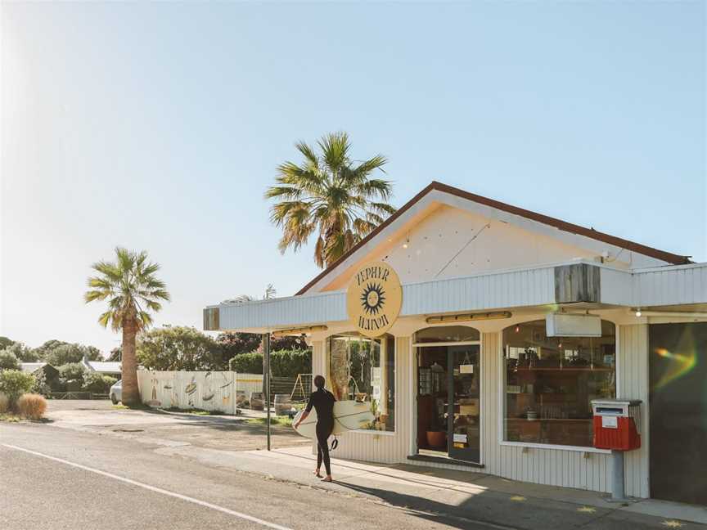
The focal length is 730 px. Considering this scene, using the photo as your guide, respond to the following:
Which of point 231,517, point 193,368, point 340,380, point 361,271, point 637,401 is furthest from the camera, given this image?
point 193,368

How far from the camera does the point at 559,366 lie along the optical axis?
12.1m

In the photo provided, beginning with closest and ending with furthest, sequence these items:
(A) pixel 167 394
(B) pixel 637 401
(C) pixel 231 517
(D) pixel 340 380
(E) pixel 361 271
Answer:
(C) pixel 231 517 → (B) pixel 637 401 → (E) pixel 361 271 → (D) pixel 340 380 → (A) pixel 167 394

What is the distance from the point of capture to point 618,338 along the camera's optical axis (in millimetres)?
11258

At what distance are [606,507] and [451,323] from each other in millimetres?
4402

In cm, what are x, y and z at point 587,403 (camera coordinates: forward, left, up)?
(1169, -378, -224)

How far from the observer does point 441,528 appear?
28.8 feet

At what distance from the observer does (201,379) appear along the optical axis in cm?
3177

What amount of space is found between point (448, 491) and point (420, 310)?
114 inches

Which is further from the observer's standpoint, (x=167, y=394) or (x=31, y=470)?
(x=167, y=394)

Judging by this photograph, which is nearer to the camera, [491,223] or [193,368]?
[491,223]

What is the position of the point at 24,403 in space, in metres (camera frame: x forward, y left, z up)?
(25.25, 11.47, -4.83)

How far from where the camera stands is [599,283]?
9.87m

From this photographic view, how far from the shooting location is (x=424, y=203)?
45.1 ft

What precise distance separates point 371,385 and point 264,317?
2.63 metres

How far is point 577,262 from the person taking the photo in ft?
32.3

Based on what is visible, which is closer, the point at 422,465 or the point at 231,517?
the point at 231,517

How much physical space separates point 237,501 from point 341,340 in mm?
6172

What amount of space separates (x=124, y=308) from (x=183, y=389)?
5.20 m

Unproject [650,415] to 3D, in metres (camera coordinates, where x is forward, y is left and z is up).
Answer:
(10.77, -4.42, -2.24)

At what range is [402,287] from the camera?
1222 centimetres

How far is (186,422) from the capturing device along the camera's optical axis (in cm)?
2539

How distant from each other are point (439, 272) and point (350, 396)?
361 centimetres
